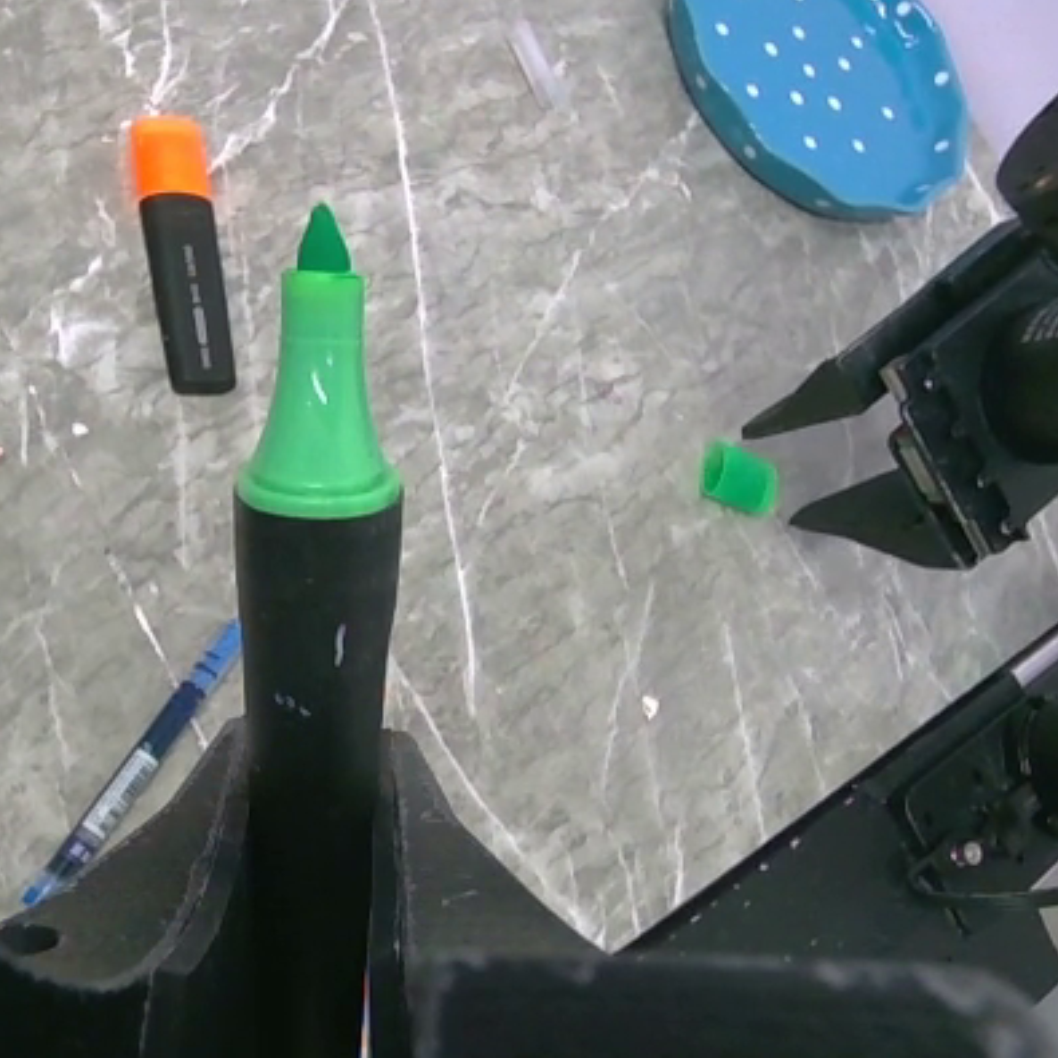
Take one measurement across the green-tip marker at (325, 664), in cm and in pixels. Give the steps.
Physical size ≈ 1.5 cm
Endpoints: (242, 664), (387, 664)
Apparent size = 387 - 242 = 145 px
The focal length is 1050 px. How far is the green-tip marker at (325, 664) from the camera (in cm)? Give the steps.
Distance = focal length × physical size / apparent size = 1050 × 1.5 / 145 = 10.9 cm
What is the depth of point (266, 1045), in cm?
12.0
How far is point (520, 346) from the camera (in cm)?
44.6
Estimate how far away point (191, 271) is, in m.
0.378
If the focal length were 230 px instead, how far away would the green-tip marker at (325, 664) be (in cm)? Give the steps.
Distance = focal length × physical size / apparent size = 230 × 1.5 / 145 = 2.4 cm
